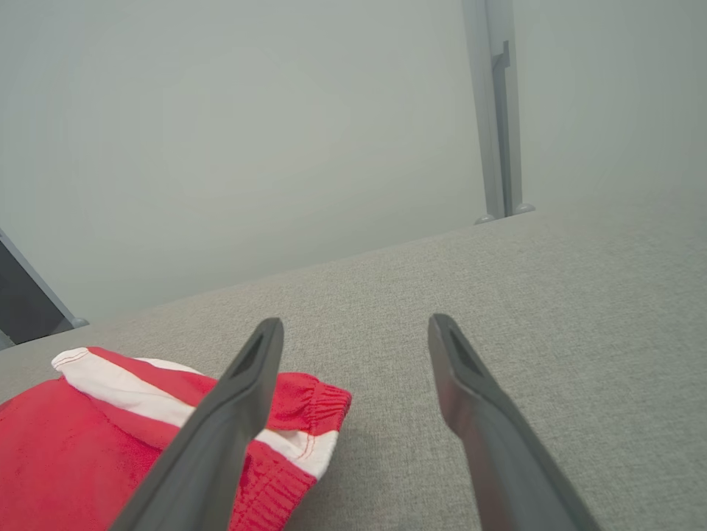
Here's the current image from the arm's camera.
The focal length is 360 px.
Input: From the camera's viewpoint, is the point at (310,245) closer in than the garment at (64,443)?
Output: no
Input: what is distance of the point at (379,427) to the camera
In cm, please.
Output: Roughly 19.9cm.
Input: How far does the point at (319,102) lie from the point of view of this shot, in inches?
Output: Maybe 22.2in.
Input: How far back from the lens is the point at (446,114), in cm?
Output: 57.2cm, roughly.
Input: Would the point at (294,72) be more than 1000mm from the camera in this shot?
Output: no
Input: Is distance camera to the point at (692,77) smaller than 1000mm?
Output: yes
